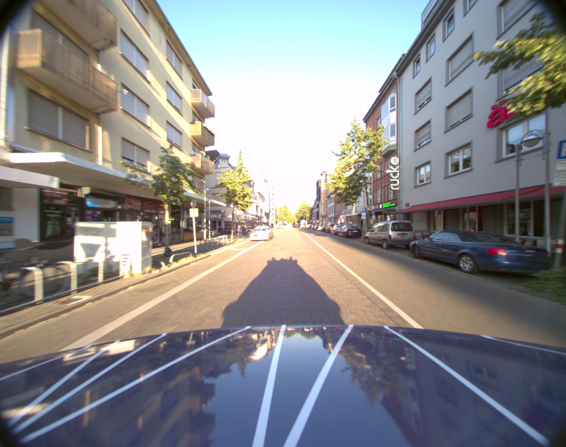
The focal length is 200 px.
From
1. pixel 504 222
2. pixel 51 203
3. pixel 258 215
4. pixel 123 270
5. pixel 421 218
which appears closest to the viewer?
pixel 123 270

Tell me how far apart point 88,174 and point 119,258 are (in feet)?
15.7

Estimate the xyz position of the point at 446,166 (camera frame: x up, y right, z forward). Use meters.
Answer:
(3.96, 10.80, 13.25)

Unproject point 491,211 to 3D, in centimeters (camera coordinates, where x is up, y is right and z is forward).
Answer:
(72, 1064, 1021)

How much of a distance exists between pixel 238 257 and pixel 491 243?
9.73 meters

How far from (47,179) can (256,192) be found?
45.3m

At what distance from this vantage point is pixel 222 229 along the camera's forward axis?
31.6m

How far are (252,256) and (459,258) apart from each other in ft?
27.7

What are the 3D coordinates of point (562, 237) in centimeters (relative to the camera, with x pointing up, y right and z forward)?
(-46, 1049, 749)

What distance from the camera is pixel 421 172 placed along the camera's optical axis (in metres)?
16.3

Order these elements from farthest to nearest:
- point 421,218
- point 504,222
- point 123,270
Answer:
point 421,218 → point 504,222 → point 123,270

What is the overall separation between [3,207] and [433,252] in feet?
50.3

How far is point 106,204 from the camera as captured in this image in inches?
405

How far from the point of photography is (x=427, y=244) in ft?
27.1

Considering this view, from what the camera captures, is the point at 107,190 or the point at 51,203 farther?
the point at 107,190

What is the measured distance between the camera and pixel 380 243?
12.9 metres

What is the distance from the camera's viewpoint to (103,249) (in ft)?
19.6

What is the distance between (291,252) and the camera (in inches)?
446

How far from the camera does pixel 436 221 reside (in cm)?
1478

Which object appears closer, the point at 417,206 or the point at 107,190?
the point at 107,190

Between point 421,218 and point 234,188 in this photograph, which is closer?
point 421,218

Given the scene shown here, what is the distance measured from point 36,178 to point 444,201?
65.4 ft

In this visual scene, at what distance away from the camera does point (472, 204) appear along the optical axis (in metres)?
9.48
